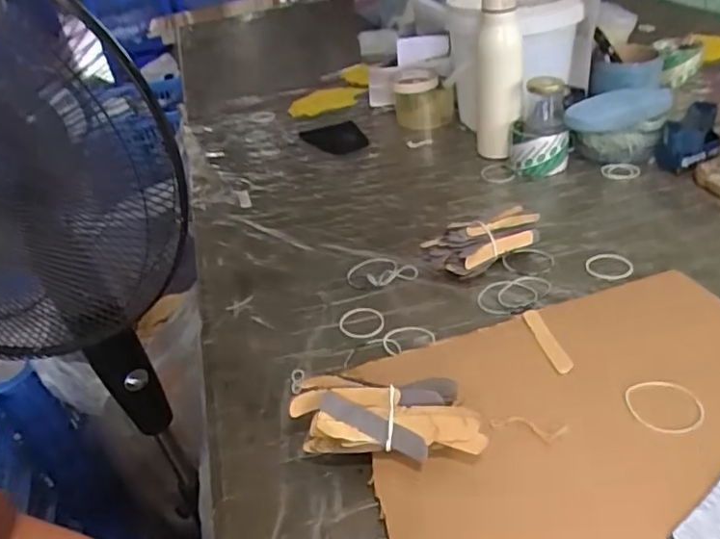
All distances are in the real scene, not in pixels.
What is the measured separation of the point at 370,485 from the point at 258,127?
2.680ft

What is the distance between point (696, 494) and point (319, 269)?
446mm

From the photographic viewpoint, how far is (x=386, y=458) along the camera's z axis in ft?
1.511

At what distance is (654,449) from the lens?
0.435 meters

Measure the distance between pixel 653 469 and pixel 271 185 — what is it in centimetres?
65.7

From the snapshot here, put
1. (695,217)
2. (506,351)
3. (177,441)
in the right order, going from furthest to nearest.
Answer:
(177,441) → (695,217) → (506,351)

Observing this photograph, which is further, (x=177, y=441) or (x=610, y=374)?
(x=177, y=441)

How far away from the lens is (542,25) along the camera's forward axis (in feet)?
2.762

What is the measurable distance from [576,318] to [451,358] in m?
0.132

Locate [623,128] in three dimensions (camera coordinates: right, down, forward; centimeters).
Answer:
(35.4, -19.0, 79.7)

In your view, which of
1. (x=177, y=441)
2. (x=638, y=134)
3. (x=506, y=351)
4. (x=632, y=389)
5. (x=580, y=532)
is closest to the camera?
(x=580, y=532)

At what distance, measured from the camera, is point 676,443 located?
43.8 centimetres

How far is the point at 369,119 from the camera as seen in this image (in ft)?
3.621

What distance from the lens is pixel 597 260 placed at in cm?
65.0

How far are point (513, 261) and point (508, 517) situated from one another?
31.7 centimetres

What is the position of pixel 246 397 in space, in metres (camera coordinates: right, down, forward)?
(-0.102, 0.116, 0.549)

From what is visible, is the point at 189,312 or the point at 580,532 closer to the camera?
the point at 580,532

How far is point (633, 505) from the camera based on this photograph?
400 millimetres

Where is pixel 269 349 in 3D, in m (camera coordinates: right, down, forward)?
(-0.089, 0.079, 0.598)

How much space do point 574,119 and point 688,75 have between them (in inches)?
14.51

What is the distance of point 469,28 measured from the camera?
87.5 cm

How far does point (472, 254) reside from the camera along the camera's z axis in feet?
2.078

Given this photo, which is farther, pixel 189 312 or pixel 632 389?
pixel 189 312
